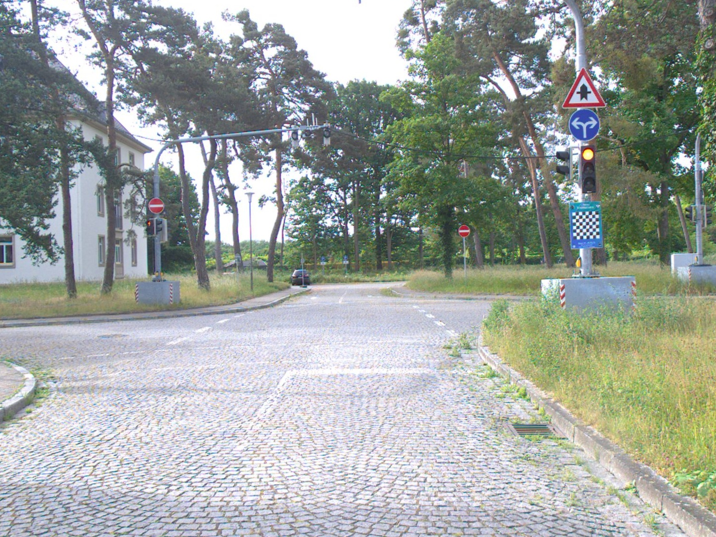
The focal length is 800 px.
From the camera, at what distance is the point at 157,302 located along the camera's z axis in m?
31.7

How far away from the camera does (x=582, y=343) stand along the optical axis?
35.5 ft

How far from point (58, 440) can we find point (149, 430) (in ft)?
2.81

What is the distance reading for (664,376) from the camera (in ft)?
25.1

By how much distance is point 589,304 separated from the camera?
462 inches

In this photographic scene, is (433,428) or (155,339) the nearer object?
(433,428)

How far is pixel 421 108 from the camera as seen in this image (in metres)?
43.9

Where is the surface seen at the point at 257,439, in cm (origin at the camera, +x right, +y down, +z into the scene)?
(-90, 146, 720)

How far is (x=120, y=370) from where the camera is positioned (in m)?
13.6

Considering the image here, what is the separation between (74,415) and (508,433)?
5.00 m

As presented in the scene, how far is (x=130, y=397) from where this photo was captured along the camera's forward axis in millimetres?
10263

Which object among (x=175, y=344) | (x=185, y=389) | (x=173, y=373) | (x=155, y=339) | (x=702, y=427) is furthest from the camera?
(x=155, y=339)

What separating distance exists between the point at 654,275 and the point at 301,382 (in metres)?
26.6

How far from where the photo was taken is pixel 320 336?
17.8 m

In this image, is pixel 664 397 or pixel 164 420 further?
pixel 164 420

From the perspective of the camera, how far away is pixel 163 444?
7160 millimetres

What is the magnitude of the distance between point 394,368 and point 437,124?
3162 cm

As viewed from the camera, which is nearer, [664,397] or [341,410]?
[664,397]

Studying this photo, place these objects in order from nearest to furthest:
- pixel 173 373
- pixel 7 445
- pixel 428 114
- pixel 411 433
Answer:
pixel 411 433 → pixel 7 445 → pixel 173 373 → pixel 428 114

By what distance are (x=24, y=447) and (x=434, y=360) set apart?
23.3 feet

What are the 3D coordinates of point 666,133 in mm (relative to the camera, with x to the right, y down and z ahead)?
(15957, -6625, 40544)

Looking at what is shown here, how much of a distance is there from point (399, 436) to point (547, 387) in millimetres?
2796

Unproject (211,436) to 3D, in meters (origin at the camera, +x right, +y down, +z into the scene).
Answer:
(-1.34, 1.47, 7.35)
